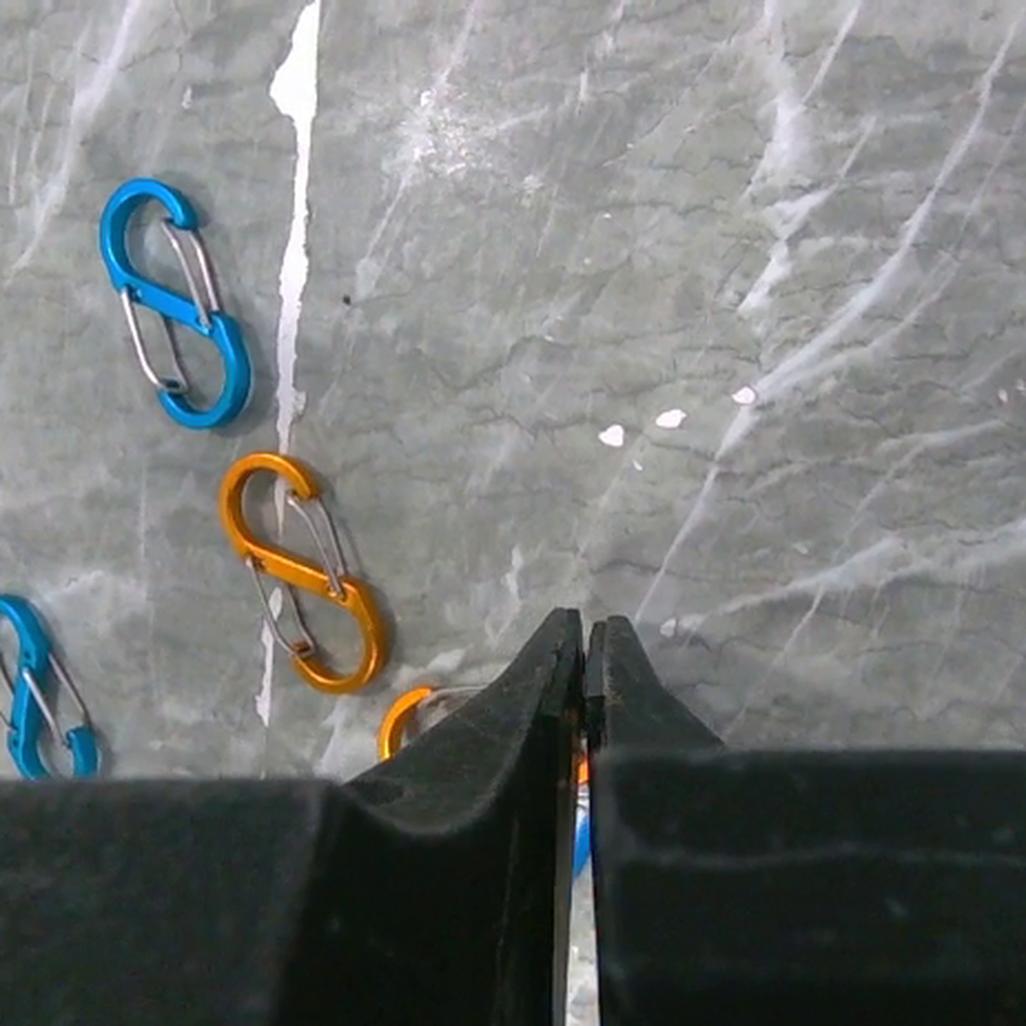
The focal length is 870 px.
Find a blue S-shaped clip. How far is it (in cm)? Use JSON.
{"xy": [196, 311], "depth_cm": 17.1}
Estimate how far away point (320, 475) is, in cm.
17.3
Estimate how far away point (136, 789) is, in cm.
3.4
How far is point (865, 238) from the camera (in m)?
0.137
